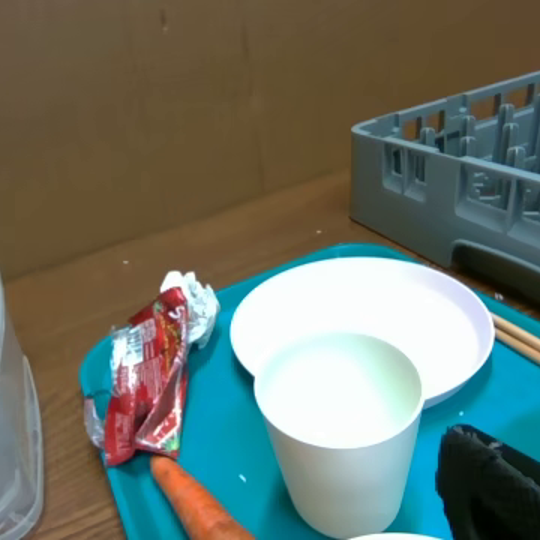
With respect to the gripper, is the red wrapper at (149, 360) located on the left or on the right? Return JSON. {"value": "left"}
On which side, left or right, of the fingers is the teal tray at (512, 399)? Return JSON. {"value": "right"}
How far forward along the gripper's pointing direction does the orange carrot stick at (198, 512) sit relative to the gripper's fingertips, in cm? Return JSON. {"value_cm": 10.2}
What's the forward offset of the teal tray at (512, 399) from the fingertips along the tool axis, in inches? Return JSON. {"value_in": 6.6}
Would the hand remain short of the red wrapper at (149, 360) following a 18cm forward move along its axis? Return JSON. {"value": true}
